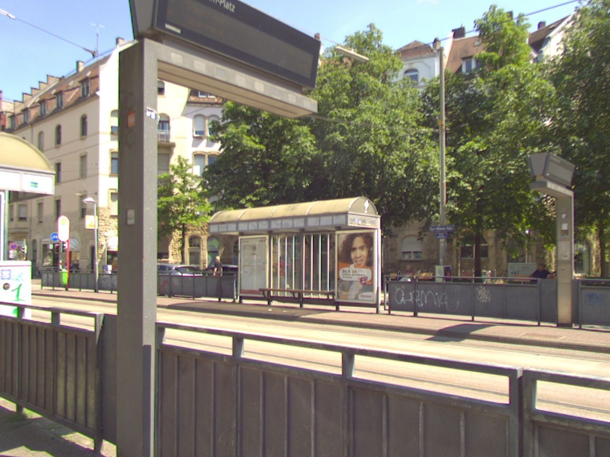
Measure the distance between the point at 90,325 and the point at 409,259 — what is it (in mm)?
34346

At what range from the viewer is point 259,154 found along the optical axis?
104 feet

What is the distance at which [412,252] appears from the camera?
43640 millimetres

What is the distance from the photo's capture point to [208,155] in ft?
151

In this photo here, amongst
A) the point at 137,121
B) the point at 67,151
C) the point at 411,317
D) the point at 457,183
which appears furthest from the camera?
the point at 67,151

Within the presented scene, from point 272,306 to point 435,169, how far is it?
10.8m

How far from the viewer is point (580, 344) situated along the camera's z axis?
8.70 m

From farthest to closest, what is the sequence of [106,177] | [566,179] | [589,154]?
[106,177] → [589,154] → [566,179]

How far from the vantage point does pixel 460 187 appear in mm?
24007

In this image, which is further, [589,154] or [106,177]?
[106,177]

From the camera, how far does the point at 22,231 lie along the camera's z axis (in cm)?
5202

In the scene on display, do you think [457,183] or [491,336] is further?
[457,183]

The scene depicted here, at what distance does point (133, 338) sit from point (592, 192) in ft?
47.7

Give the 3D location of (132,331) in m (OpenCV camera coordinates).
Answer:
(-3.70, 2.15, 11.07)

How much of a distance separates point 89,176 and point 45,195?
40386 mm

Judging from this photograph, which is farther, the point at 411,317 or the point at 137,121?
the point at 411,317

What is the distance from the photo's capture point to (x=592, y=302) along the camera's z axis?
33.8ft

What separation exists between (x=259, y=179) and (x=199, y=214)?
57.4 feet

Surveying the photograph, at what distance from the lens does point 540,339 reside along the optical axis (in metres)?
9.07

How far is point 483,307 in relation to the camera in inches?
459

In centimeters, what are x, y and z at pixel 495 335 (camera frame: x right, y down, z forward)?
(344, 189, 959)

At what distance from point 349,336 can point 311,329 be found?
1404mm

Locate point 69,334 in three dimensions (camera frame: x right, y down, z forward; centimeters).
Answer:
(-483, 212, 1056)
